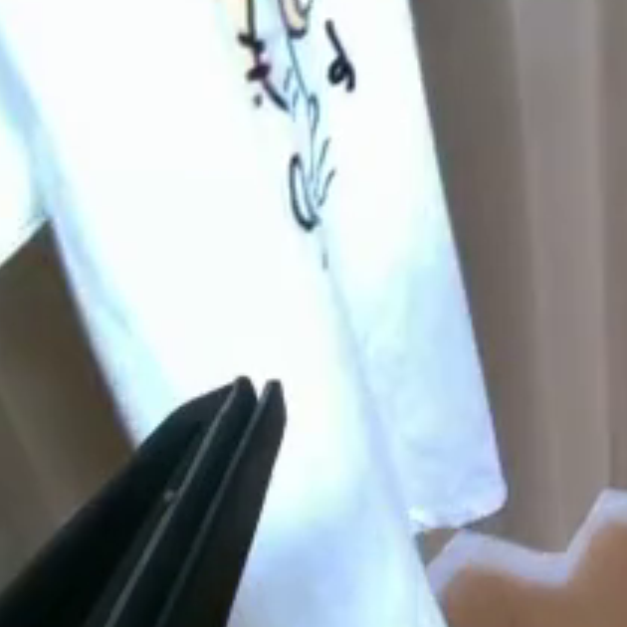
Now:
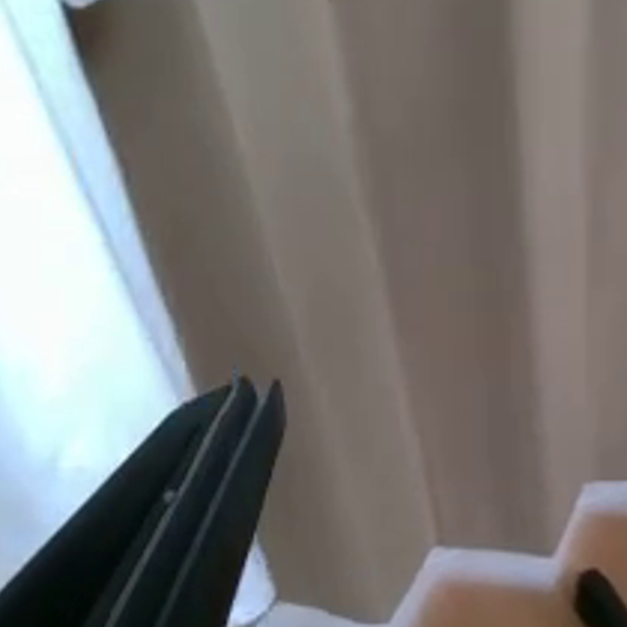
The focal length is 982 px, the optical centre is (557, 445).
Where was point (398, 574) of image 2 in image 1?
[576, 509]
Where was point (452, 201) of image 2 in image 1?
out of view
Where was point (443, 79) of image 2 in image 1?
out of view
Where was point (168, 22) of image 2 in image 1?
out of view
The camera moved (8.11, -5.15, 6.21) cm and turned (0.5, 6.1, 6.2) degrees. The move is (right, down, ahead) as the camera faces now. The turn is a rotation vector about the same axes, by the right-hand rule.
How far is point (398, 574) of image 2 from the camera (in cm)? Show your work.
In image 1: (576, 509)
Lens distortion: small
Corrected for the turn = (576, 509) rotated by (-0.5, -6.1, -6.2) degrees = (479, 521)
Shift in x = 479 - 398 = 81 px
Pixels from centre = 479 - 557 = -78 px
Depth = (focal length * move right - pixels from centre * move ahead) / shift = (982 * 8.11 - (-78) * 6.21) / 81 = (7964.02 - (-484.38)) / 81 = 8448.4 / 81 = 104.3 cm
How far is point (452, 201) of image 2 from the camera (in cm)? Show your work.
In image 1: out of view, so can't triangulate
Estimated depth ~ 84.1 cm
